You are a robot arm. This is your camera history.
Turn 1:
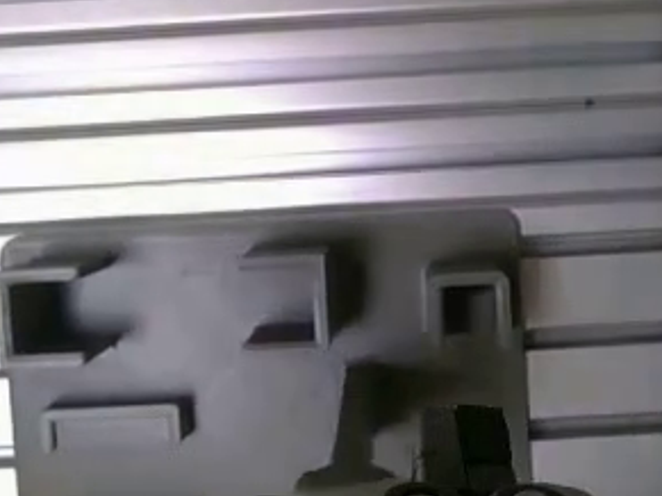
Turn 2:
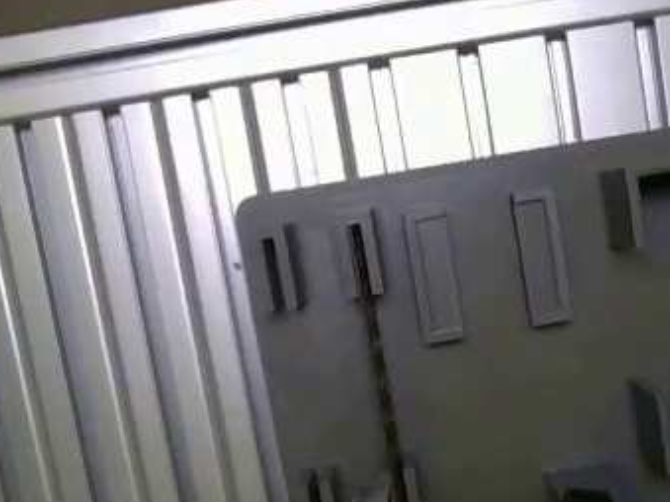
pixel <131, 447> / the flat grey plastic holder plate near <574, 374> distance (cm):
20.3
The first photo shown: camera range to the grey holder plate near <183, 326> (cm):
38.2
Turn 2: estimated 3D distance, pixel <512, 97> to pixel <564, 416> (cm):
14.3
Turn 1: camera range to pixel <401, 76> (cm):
37.1
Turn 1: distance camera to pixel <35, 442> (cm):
39.1
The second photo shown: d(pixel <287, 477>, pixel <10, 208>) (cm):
17.1
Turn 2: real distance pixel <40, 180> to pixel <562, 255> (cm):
23.3
